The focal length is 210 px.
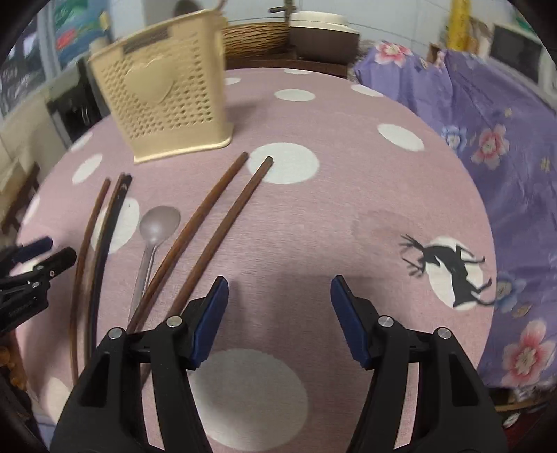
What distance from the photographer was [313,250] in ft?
0.49

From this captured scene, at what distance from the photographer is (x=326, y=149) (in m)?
0.22

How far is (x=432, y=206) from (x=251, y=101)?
0.30 metres

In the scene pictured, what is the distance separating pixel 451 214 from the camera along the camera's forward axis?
16.5 centimetres

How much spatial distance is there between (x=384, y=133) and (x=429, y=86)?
0.55m

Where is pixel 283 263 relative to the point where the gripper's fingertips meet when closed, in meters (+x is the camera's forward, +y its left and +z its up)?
(0.014, -0.002, 0.011)

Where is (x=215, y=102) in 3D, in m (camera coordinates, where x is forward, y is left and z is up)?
(0.183, 0.064, 0.123)

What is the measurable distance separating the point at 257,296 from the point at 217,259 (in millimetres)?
40

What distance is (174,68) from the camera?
140mm

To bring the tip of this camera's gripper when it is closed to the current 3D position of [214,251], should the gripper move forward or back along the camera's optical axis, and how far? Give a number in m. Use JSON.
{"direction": "forward", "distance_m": 0.020}

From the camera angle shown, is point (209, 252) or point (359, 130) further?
point (359, 130)

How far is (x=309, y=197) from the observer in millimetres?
178

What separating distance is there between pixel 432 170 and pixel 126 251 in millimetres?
334

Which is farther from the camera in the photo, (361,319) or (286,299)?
(286,299)

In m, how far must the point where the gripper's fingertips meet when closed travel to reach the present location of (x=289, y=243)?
0.03

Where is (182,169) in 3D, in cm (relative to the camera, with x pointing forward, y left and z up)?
(20.7, 10.2, 6.0)

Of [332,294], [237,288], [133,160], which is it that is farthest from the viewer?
[133,160]

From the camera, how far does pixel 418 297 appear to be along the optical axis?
0.401ft

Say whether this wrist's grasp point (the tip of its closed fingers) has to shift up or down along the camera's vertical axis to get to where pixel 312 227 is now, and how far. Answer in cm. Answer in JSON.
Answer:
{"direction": "up", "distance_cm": 3.5}

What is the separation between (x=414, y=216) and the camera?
164 mm

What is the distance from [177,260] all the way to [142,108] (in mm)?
165

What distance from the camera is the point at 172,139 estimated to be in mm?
207

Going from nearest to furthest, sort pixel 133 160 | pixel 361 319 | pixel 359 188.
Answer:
pixel 361 319 < pixel 359 188 < pixel 133 160

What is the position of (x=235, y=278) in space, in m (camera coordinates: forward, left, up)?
(0.136, 0.029, -0.036)

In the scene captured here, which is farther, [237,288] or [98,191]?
[98,191]

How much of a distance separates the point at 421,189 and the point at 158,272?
0.25 meters

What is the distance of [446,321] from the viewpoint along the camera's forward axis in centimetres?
10.8
